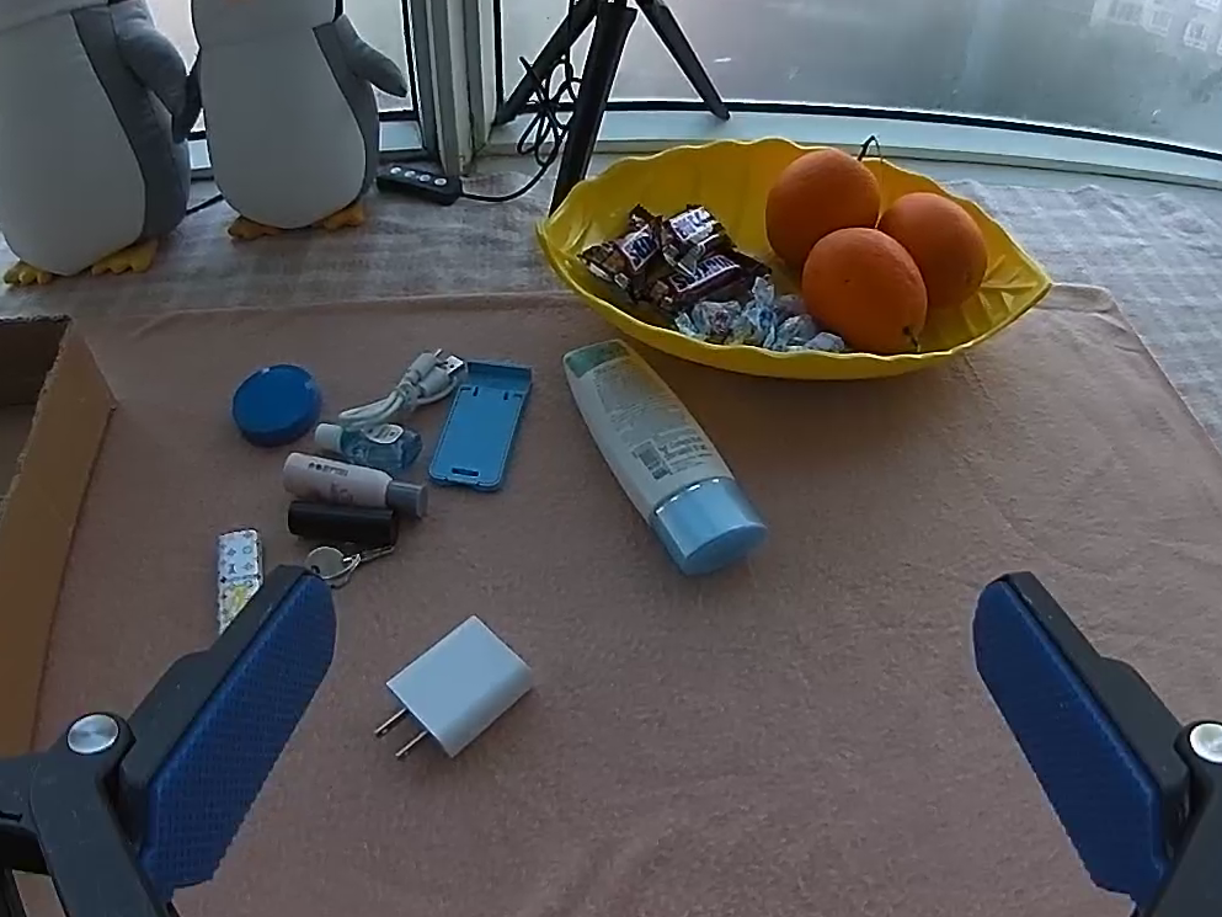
Quick one: tapping the blue cap at (x=709, y=527) to move it farther from the white charger plug at (x=458, y=684). left or right side, as seen in the image? Left
If I want to set a napkin beside the patterned stick at (x=235, y=572) on the side facing the white charger plug at (x=458, y=684), which side of the patterned stick at (x=235, y=572) is that in the image, left or right? Right
